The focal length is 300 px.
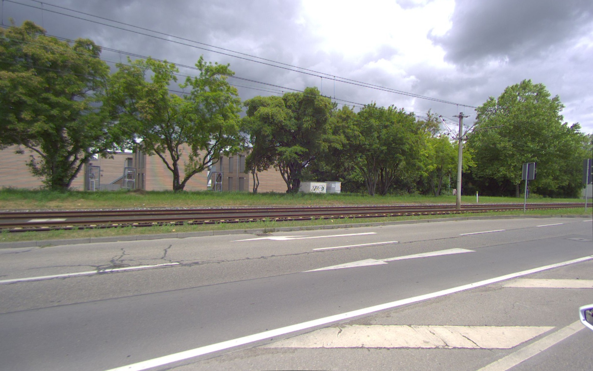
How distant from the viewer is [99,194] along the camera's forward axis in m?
16.7

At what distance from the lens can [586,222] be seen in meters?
14.5

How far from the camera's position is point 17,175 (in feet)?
89.8

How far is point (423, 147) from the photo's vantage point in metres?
35.6

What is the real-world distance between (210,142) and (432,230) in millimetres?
16917

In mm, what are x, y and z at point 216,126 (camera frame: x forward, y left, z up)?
(21071, 5706, 4087)

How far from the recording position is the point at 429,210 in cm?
1827

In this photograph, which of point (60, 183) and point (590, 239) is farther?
point (60, 183)

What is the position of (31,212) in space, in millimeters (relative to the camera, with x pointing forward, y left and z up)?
(12709, 11184, -1001)

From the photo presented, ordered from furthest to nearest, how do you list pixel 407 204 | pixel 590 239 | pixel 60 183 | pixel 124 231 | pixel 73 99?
1. pixel 407 204
2. pixel 60 183
3. pixel 73 99
4. pixel 590 239
5. pixel 124 231

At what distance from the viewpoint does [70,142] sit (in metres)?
16.1

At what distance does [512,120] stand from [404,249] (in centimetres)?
4937

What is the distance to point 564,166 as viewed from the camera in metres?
74.8

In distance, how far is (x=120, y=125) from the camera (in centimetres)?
1664

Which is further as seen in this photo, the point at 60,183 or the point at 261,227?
the point at 60,183

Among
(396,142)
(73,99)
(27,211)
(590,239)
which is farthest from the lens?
(396,142)

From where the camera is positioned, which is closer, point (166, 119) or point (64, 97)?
point (64, 97)

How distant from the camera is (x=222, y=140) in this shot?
74.1 ft

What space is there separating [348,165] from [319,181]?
22.3ft

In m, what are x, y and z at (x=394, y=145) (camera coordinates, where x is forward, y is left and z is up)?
(26.45, -8.37, 3.56)

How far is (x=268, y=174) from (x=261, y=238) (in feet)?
109

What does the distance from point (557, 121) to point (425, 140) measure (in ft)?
97.1

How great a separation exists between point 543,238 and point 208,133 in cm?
1945
